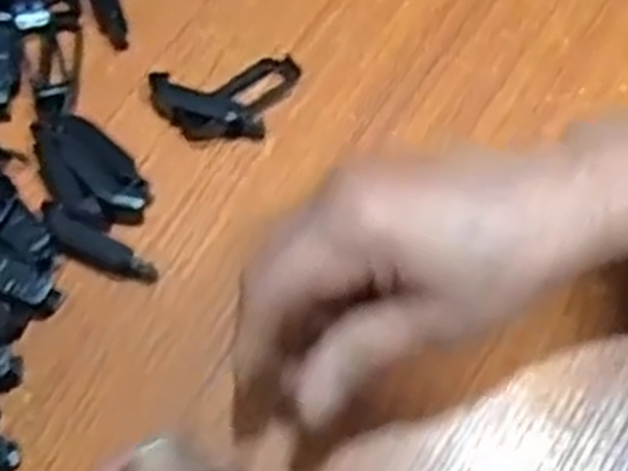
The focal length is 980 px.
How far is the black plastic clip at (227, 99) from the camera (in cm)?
43.2
